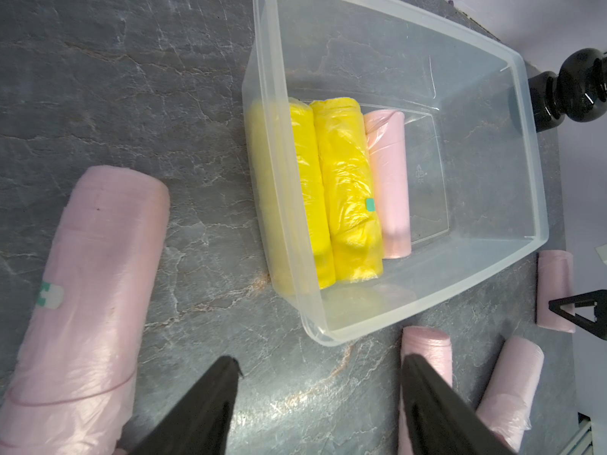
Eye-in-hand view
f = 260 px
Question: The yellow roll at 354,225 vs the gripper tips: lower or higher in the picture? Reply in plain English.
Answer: The yellow roll at 354,225 is higher in the picture.

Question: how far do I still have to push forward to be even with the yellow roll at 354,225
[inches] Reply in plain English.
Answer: 4.6 inches in the pointing direction.

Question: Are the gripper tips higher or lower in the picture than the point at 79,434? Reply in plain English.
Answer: In the picture, the gripper tips appear higher than the point at 79,434.

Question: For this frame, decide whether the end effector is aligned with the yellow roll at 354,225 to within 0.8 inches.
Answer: no

